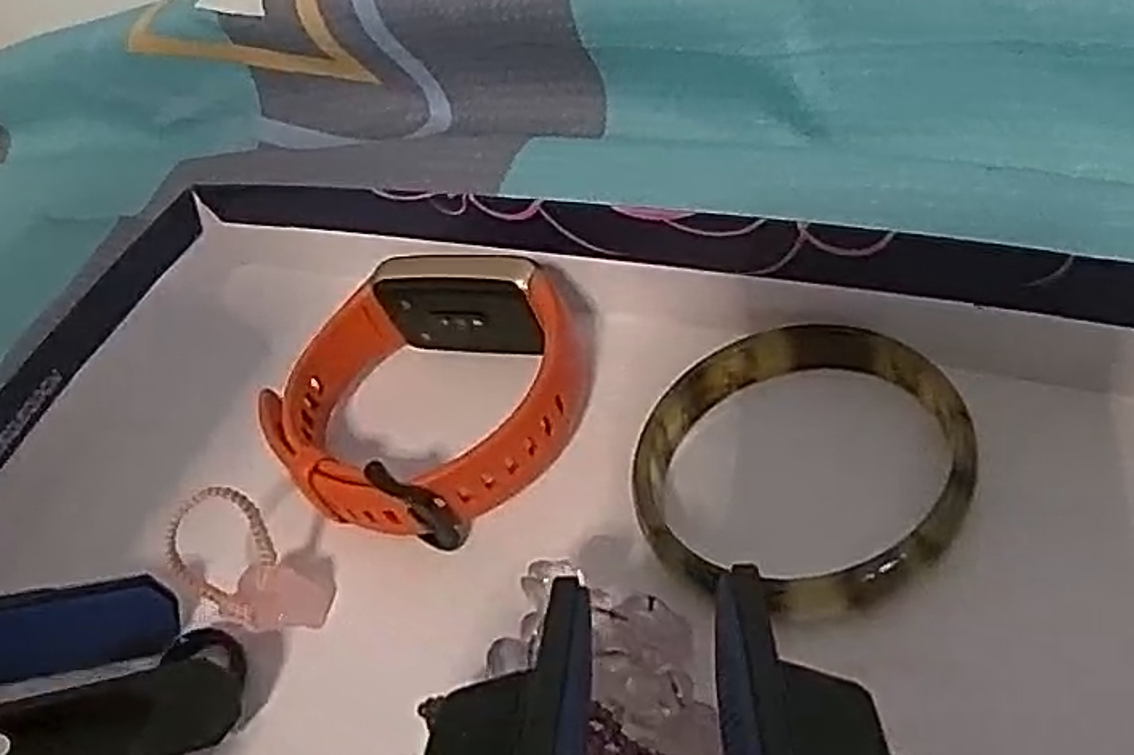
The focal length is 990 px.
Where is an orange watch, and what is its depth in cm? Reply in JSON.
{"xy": [421, 300], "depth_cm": 21.6}
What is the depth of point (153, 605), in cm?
18.1
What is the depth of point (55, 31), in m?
0.43
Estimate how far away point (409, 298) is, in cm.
21.7
